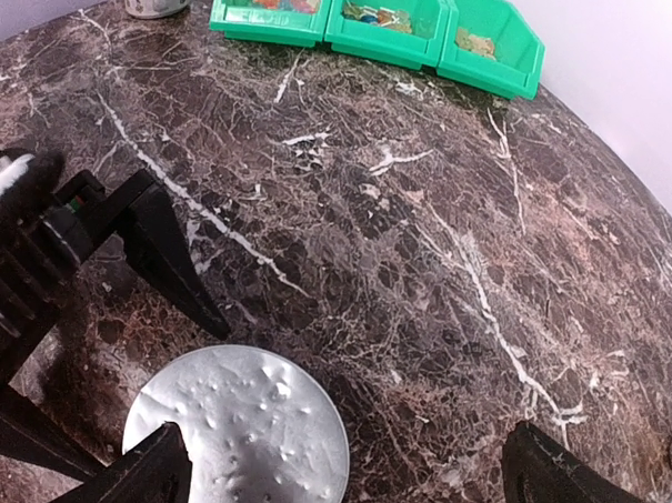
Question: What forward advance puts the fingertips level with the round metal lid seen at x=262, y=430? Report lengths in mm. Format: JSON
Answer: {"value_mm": 22}

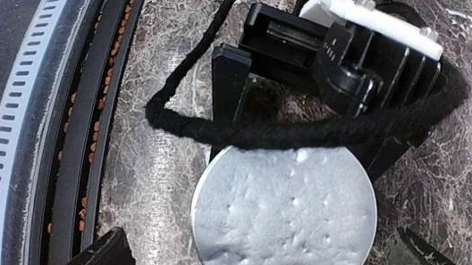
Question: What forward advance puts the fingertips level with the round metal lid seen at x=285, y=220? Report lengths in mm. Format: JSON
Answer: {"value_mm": 24}

